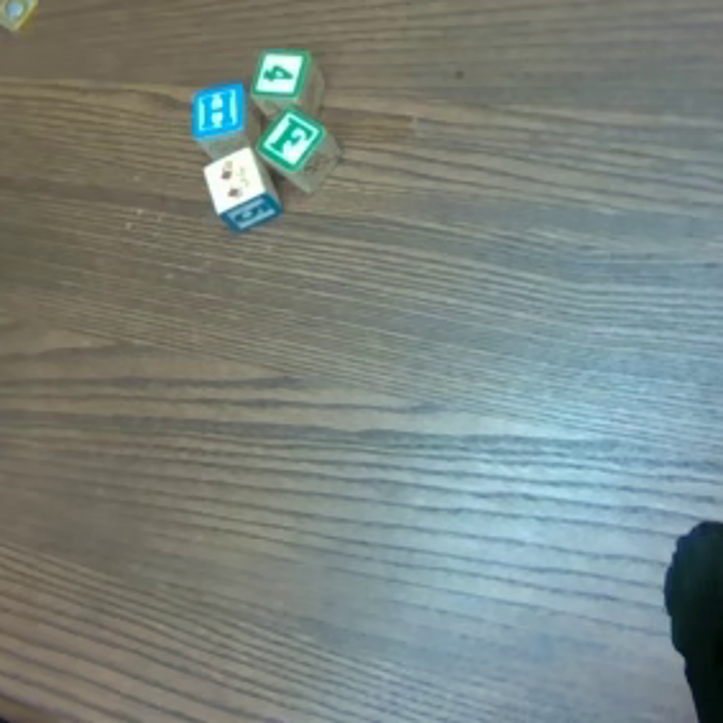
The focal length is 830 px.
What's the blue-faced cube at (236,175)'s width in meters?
0.033
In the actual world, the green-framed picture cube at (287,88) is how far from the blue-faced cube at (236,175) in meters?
0.056
